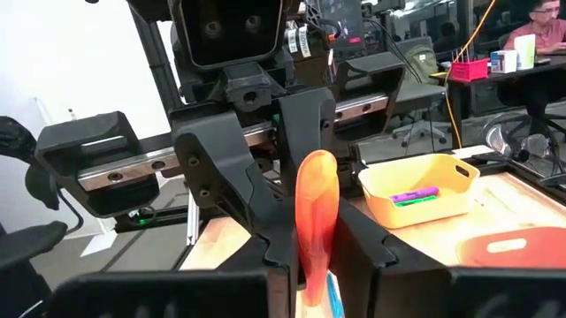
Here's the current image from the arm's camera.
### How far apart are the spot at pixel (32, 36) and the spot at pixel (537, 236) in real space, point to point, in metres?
About 3.411 metres, straight-line.

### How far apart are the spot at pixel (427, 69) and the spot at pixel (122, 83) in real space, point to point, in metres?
About 3.101 metres, straight-line.

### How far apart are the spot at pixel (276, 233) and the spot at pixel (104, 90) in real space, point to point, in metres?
About 3.295 metres, straight-line.

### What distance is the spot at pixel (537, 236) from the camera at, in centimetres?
35.8 centimetres or so.

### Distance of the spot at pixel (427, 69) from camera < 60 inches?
Nope.

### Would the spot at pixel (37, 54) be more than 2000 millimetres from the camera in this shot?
Yep.

